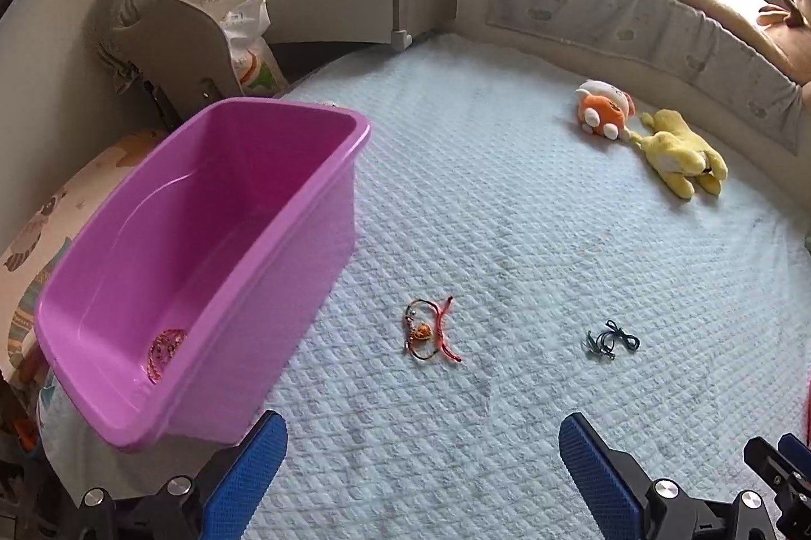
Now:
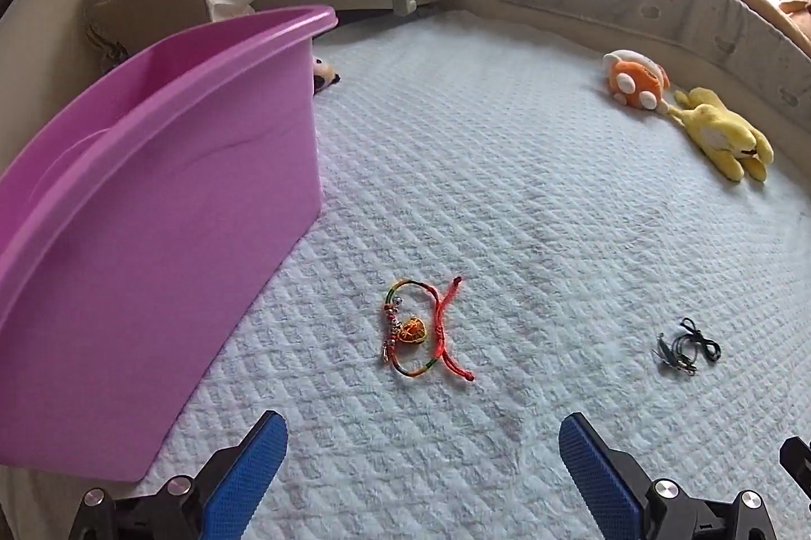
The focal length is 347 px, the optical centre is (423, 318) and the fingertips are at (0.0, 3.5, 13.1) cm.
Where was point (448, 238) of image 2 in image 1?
[443, 268]
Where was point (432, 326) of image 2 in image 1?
[435, 328]
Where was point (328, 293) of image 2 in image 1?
[367, 307]
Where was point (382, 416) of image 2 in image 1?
[407, 384]
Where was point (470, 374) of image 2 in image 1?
[458, 357]
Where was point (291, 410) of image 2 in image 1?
[349, 383]
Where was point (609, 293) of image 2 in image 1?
[553, 304]
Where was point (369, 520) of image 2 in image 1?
[401, 446]
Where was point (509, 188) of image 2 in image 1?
[486, 228]
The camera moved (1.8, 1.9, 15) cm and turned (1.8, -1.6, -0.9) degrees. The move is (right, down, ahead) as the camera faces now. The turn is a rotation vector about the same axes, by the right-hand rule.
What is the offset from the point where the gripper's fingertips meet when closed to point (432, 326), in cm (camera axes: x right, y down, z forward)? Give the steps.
Same point in image 1: (435, 328)
Lens distortion: too large to triangulate
Depth by eye ~ 24.5 cm
Right of the camera = (x - centre x) * depth / focal length = (432 - 423) * 24.5 / 347 = 0.6 cm
Down from the camera = (y - centre y) * depth / focal length = (326 - 318) * 24.5 / 347 = 0.6 cm
From the fingertips = (right, down, depth) - fingertips = (0.6, 0.6, 24.5) - (0.0, 3.5, 13.1) = (0.6, -2.9, 11.4) cm
Between the fingers? no
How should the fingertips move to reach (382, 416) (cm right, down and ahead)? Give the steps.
Same point in image 1: (407, 384)
Lens distortion: small
With the camera's turn undone = (407, 384) rotated by (-1.8, 1.6, 0.9) degrees = (416, 395)
Parallax in x = 416 - 382 = 34 px
Pixels from centre = 416 - 423 = -7 px
Depth = (focal length * move right - pixels from centre * move ahead) / parallax = (347 * 1.8 - (-7) * 15) / 34 = (624.6 - (-105)) / 34 = 729.6 / 34 = 21.5 cm
Right of the camera ~ -2.7 cm
Down from the camera ~ 6.3 cm
From the fingertips = (right, down, depth) - fingertips = (-2.7, 6.3, 21.5) - (0.0, 3.5, 13.1) = (-2.7, 2.8, 8.4) cm
Between the fingers? no
